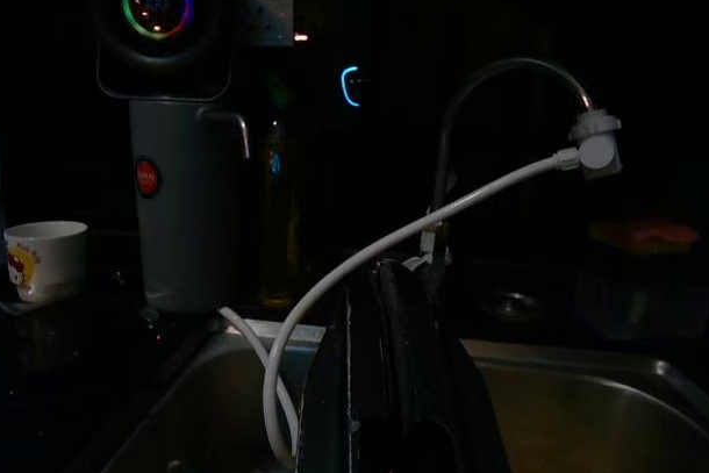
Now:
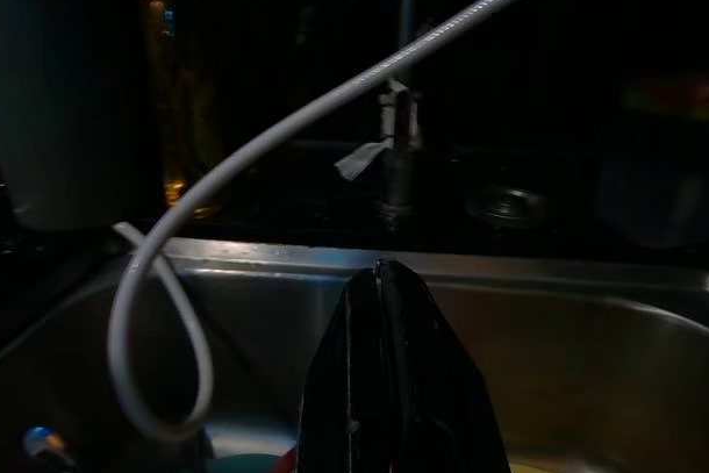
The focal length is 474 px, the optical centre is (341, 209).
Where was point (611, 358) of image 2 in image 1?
[590, 422]
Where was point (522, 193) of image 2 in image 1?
[520, 296]
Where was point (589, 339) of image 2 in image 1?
[574, 408]
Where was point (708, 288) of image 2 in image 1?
[657, 372]
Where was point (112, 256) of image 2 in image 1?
[213, 333]
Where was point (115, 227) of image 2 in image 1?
[220, 311]
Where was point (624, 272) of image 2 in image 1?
[596, 357]
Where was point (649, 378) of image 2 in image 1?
[618, 438]
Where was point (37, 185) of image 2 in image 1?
[175, 278]
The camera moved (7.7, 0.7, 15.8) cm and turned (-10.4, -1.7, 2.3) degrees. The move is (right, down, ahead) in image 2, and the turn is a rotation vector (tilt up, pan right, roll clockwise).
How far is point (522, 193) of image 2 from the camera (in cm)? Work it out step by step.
In image 1: (520, 296)
Lens distortion: small
Without the rotation = (520, 296) rotated by (10.4, 1.7, -2.3) degrees = (535, 202)
Shift in x = 535 - 522 = 13 px
Pixels from centre = 535 - 341 = 194 px
Depth = (focal length × move right - pixels from centre × move ahead) / shift = (474 × 7.7 - 194 × 15.8) / 13 = (3649.8 - 3065.2) / 13 = 584.6 / 13 = 45.0 cm
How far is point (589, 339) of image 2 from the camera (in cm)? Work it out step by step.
In image 1: (574, 408)
Lens distortion: small
Without the rotation = (574, 408) rotated by (10.4, 1.7, -2.3) degrees = (584, 306)
Shift in y = 306 - 339 = -33 px
Pixels from centre = 306 - 209 = 97 px
Depth = (focal length × move down - pixels from centre × move ahead) / shift = (474 × 0.7 - 97 × 15.8) / (-33) = (331.8 - 1532.6) / (-33) = -1200.8 / (-33) = 36.4 cm
